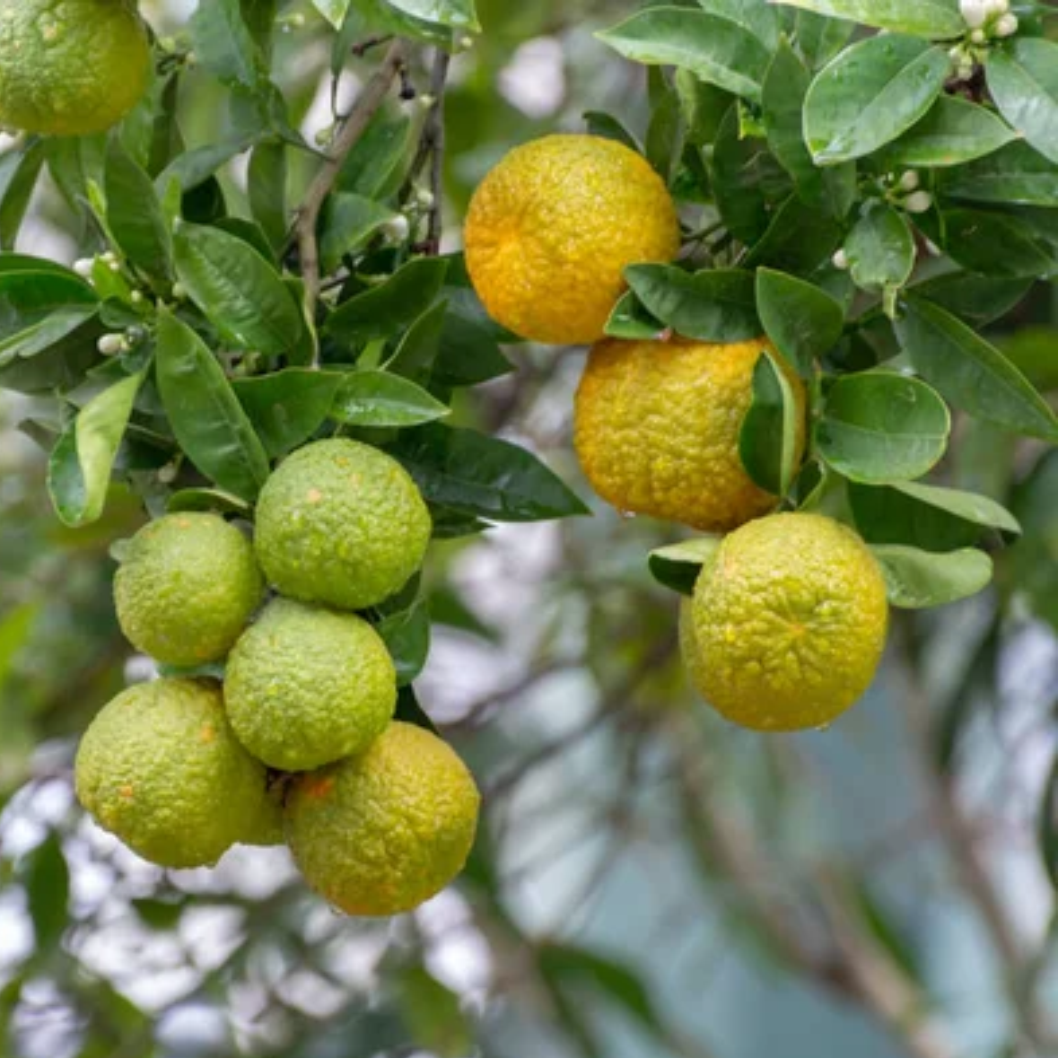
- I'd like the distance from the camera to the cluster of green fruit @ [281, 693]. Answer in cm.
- I'd estimate 95.5cm.
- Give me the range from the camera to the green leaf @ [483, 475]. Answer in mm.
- About 1064mm from the camera.
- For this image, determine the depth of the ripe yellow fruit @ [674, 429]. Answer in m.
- Maybe 1.010m.
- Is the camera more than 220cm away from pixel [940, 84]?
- no
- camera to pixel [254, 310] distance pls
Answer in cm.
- About 101.5cm from the camera.
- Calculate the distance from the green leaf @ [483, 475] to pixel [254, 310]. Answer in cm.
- They're about 10.5cm apart.
